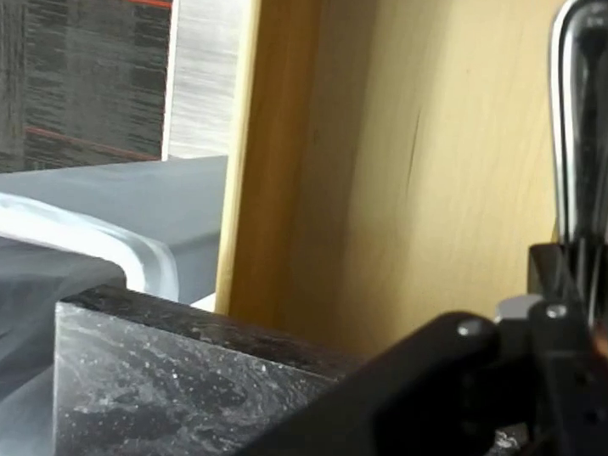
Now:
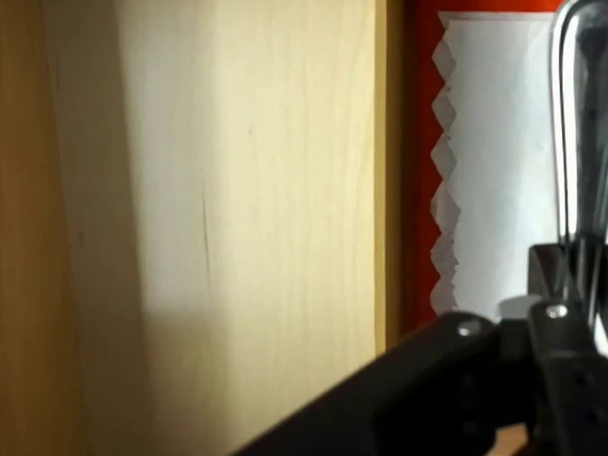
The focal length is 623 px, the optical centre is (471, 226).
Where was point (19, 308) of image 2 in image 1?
[271, 180]
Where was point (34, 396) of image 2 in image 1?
[265, 251]
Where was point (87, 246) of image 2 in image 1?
[318, 145]
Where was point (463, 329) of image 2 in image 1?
on the gripper
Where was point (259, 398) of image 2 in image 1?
[424, 294]
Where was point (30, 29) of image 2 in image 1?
out of view
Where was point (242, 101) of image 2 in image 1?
[466, 47]
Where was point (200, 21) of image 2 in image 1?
out of view
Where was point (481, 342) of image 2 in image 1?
on the gripper
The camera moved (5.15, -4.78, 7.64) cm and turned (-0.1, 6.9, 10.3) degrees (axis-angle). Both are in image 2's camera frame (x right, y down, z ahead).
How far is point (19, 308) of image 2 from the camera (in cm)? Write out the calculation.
Match in image 1: (271, 180)
Lens distortion: small
Corrected for the turn = (271, 180) rotated by (0.1, -6.9, -10.3) degrees = (179, 222)
Shift in x = 179 - 19 = 160 px
Pixels from centre = 179 - 471 = -292 px
Depth = (focal length × move right - pixels from centre × move ahead) / shift = (623 × 5.15 - (-292) × 7.64) / 160 = (3208.45 - (-2230.88)) / 160 = 5439.33 / 160 = 34.0 cm
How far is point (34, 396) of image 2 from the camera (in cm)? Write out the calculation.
Match in image 1: (265, 251)
Lens distortion: small
Corrected for the turn = (265, 251) rotated by (0.1, -6.9, -10.3) degrees = (187, 296)
Shift in x = 187 - 34 = 153 px
Pixels from centre = 187 - 471 = -284 px
Depth = (focal length × move right - pixels from centre × move ahead) / shift = (623 × 5.15 - (-284) × 7.64) / 153 = (3208.45 - (-2169.76)) / 153 = 5378.21 / 153 = 35.2 cm
